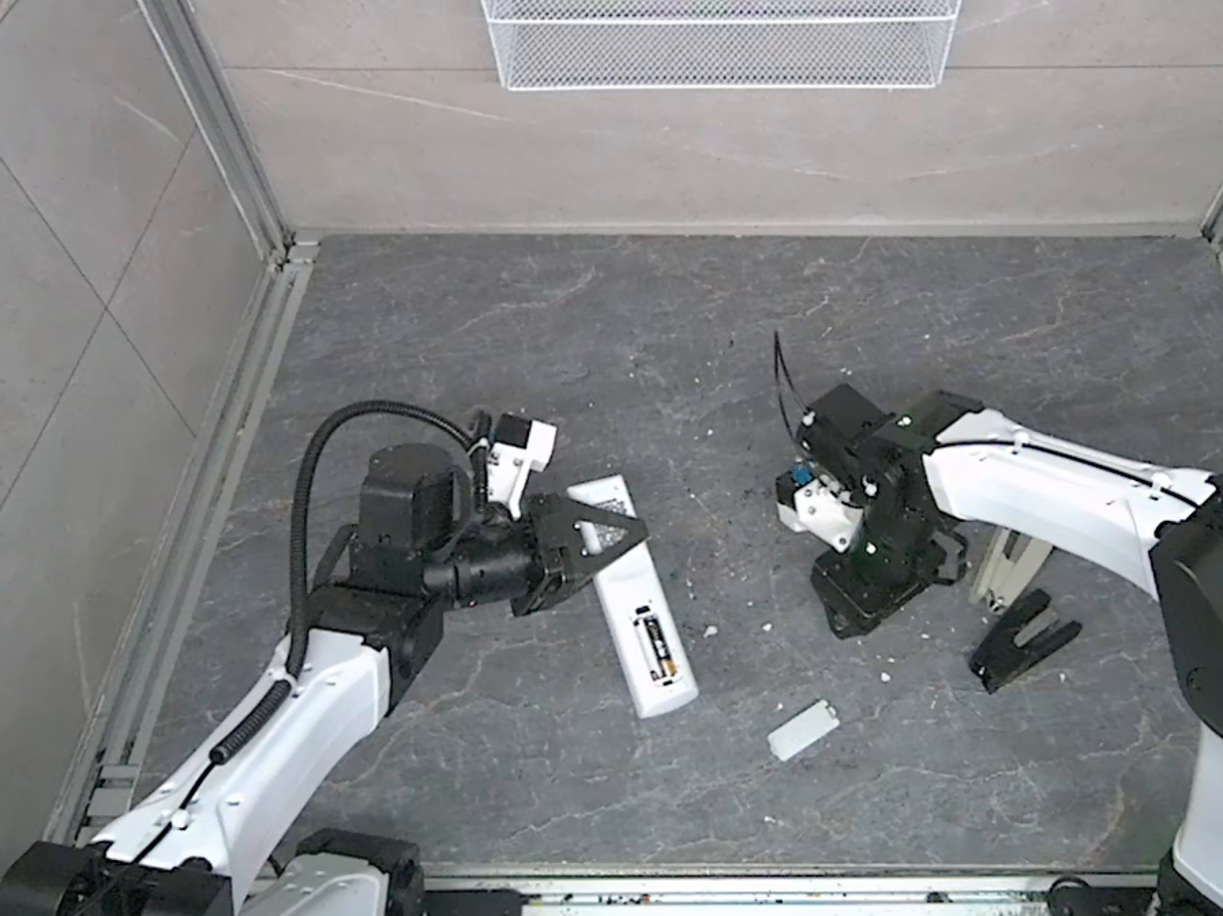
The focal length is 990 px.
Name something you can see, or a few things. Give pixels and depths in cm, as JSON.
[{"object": "white battery cover", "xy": [798, 732], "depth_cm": 85.2}, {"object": "white wire mesh basket", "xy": [661, 15], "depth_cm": 95.2}]
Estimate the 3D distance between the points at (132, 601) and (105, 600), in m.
0.04
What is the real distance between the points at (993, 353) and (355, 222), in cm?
79.4
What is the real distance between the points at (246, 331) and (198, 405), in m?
0.12
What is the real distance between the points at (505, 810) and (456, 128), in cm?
71.9
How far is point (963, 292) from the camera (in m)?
1.18
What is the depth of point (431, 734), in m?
0.85
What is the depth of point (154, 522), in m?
1.03
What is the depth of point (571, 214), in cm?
124.5
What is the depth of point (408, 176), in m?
1.20
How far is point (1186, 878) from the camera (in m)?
0.65
